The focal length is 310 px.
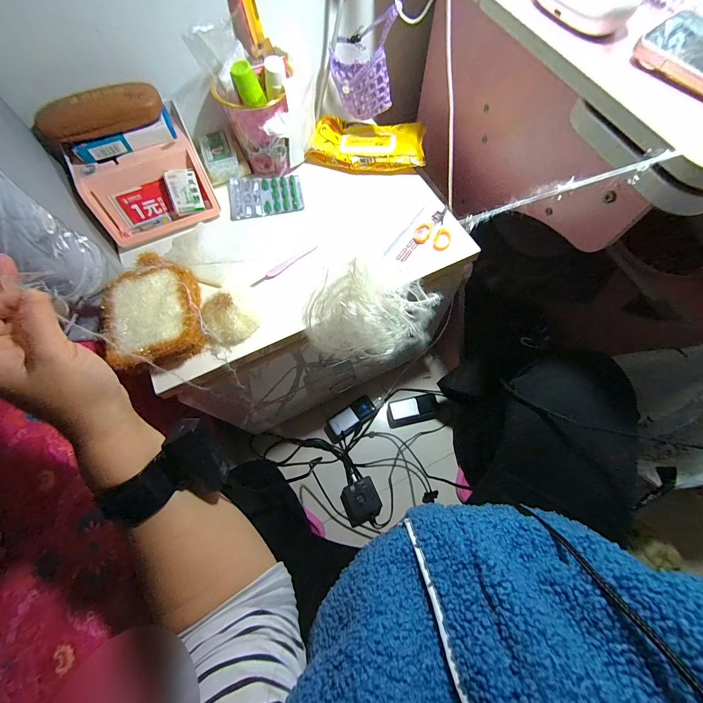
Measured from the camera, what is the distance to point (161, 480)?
0.269 meters

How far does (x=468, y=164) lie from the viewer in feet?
1.716

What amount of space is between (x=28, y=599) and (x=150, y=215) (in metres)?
0.492

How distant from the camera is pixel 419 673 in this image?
7.78 inches

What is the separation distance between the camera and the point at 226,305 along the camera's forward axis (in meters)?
0.400

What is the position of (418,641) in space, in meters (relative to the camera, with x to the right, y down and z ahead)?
(0.046, 0.199, 0.213)

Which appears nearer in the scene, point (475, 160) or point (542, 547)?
point (542, 547)

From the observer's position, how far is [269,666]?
9.35 inches

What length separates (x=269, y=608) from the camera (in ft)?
0.915

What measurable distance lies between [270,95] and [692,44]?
46.8 centimetres

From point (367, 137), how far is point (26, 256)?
0.520m

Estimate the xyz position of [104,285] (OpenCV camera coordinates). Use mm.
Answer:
(-329, -88, 415)

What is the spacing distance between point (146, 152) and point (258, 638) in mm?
609

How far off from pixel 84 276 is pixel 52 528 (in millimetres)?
289

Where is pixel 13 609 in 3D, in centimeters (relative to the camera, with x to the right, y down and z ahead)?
(-33.9, 25.9, 31.1)

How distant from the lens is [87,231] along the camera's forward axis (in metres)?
0.417

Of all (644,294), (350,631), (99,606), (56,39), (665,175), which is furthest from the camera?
(644,294)

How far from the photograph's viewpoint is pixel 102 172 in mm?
447

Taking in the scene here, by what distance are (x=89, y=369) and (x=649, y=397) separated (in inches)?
32.16

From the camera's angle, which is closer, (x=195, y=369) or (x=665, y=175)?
(x=665, y=175)

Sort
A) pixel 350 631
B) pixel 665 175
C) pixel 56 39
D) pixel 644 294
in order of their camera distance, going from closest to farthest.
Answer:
pixel 350 631 → pixel 665 175 → pixel 56 39 → pixel 644 294

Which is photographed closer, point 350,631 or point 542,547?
point 350,631

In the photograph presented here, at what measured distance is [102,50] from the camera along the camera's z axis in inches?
16.29
